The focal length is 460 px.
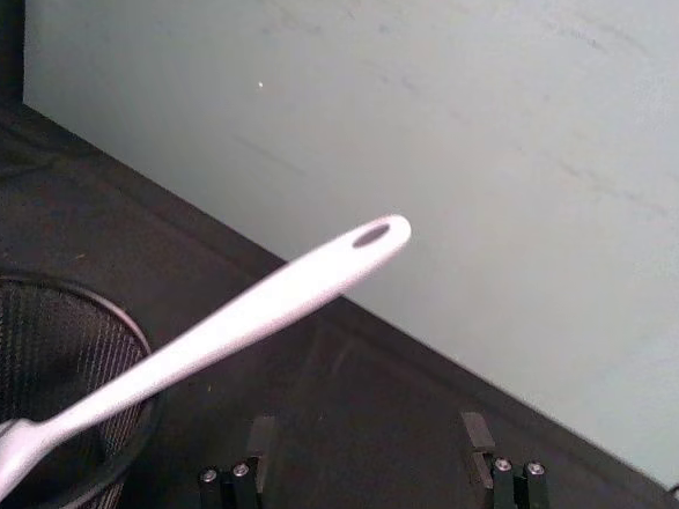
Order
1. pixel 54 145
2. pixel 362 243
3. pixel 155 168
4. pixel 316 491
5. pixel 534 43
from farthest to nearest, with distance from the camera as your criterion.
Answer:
1. pixel 155 168
2. pixel 534 43
3. pixel 54 145
4. pixel 316 491
5. pixel 362 243

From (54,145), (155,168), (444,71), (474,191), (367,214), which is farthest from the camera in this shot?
(155,168)

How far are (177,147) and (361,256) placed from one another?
2.335ft

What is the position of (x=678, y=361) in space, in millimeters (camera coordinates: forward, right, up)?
(638, 478, -151)

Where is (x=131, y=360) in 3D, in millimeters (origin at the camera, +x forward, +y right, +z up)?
(161, -74, -38)

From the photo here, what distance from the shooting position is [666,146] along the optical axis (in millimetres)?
540

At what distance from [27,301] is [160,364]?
67mm

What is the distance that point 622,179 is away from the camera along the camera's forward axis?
56.9 cm

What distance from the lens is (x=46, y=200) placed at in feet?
1.10

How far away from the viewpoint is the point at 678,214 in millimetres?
566

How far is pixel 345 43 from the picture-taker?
0.61 m

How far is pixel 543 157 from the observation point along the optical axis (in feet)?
1.93

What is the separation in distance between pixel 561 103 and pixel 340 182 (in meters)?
0.31

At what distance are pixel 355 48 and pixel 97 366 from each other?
0.55 m

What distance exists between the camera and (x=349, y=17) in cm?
59.1

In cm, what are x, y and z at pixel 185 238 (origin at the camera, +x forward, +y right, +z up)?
(35.9, -12.1, 1.2)

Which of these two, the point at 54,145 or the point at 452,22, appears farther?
the point at 452,22

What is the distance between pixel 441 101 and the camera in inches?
23.52

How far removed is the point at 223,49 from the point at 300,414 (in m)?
0.57

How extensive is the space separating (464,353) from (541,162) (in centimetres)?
32.4

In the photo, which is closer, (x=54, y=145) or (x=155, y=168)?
(x=54, y=145)

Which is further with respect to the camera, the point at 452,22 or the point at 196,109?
the point at 196,109

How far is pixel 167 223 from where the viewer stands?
36.3cm
